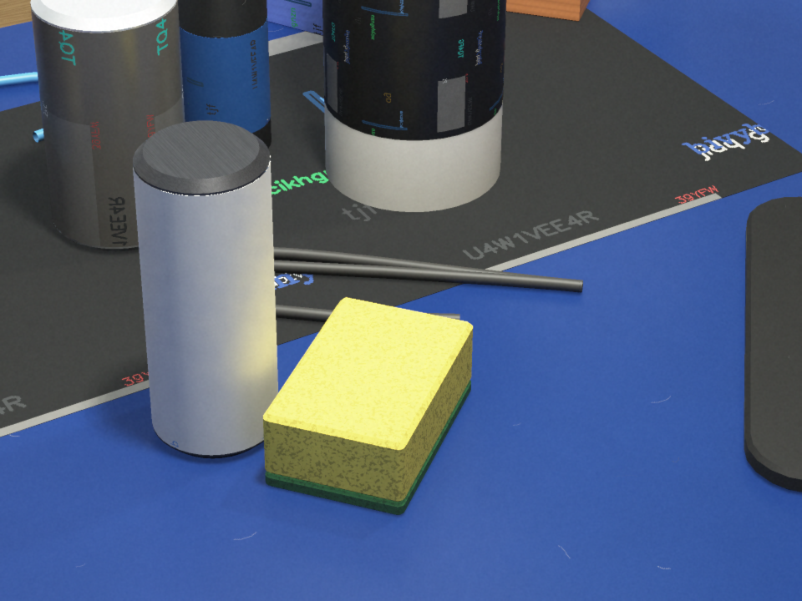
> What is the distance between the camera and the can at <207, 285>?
33 in.
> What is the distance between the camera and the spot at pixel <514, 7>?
48 in.
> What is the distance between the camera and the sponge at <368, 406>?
34 in.
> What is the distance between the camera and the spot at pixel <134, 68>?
38 in.
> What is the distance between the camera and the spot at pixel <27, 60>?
46 in.
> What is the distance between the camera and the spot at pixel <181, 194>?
32 in.
